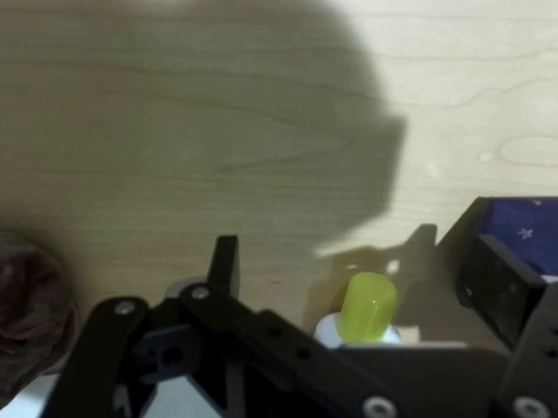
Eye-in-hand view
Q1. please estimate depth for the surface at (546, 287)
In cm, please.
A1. 12.4 centimetres

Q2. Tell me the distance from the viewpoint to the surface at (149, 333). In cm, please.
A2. 10.7 centimetres

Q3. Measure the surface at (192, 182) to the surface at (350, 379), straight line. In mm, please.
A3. 122 millimetres

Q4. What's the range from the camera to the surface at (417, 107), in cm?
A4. 16.9 centimetres

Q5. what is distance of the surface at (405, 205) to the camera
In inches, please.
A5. 7.4 inches

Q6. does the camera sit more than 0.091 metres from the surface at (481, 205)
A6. yes

